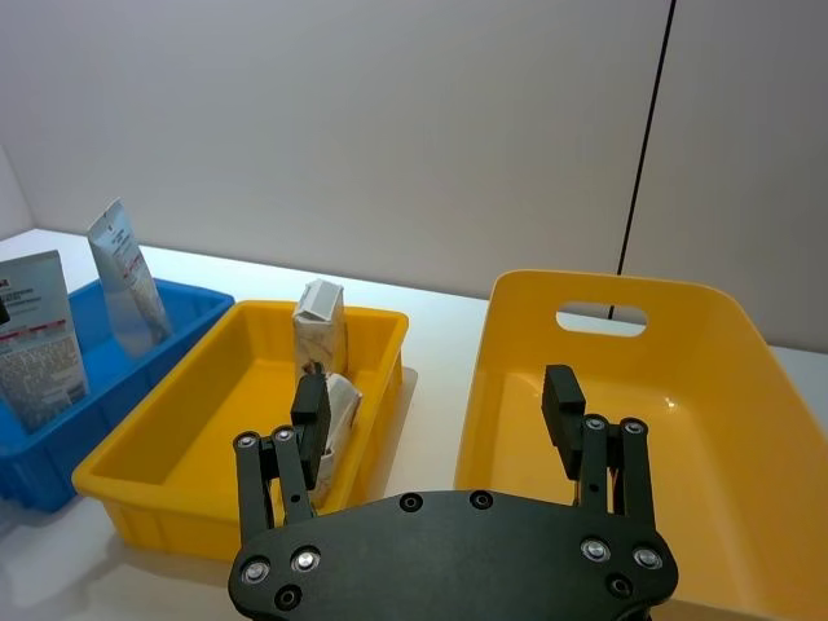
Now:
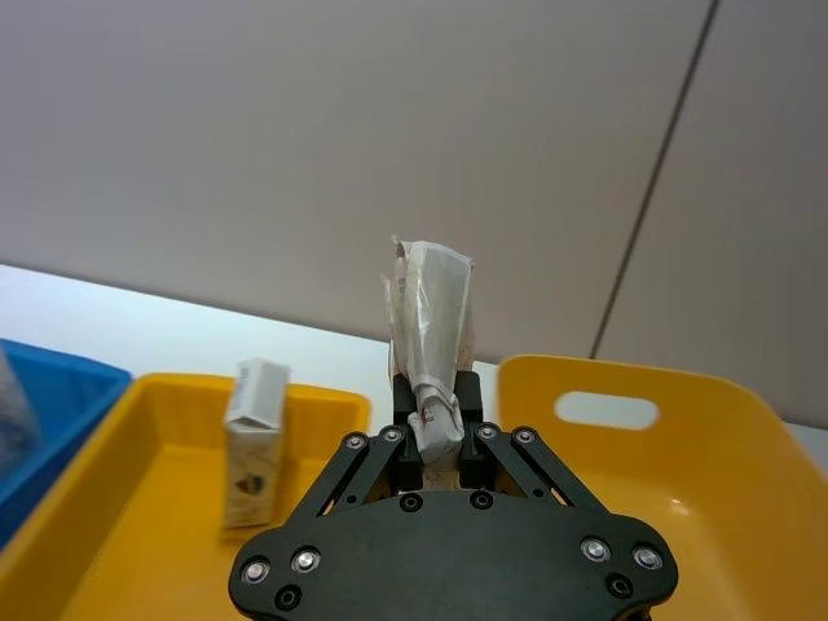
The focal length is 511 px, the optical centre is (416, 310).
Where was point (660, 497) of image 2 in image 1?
[656, 398]
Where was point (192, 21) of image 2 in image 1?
[274, 44]
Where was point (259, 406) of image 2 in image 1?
[317, 305]
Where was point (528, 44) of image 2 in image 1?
[524, 28]
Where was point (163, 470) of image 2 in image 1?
[256, 372]
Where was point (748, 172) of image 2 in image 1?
[728, 113]
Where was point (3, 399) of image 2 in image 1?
[151, 304]
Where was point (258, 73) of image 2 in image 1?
[322, 77]
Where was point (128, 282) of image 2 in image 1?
[234, 255]
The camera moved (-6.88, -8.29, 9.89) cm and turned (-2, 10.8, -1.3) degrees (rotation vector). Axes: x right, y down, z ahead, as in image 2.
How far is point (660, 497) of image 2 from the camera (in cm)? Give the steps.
Same point in image 1: (656, 398)
Lens distortion: small
Without the rotation = (656, 398) rotated by (2, -10.8, 1.3) degrees = (544, 379)
Parallax in y = 379 - 497 = -118 px
Pixels from centre = 379 - 310 = 69 px
Depth = (focal length · move down - pixels from centre · move ahead) / parallax = (511 · (-8.29) - 69 · 9.89) / (-118) = (-4236.19 - 682.41) / (-118) = -4918.6 / (-118) = 41.7 cm
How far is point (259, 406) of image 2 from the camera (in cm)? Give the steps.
Same point in image 1: (317, 305)
Lens distortion: small
Without the rotation = (317, 305) rotated by (2, -10.8, 1.3) degrees = (212, 283)
Parallax in y = 283 - 406 = -123 px
Pixels from centre = 283 - 310 = -27 px
Depth = (focal length · move down - pixels from centre · move ahead) / parallax = (511 · (-8.29) - (-27) · 9.89) / (-123) = (-4236.19 - (-267.03)) / (-123) = -3969.16 / (-123) = 32.3 cm
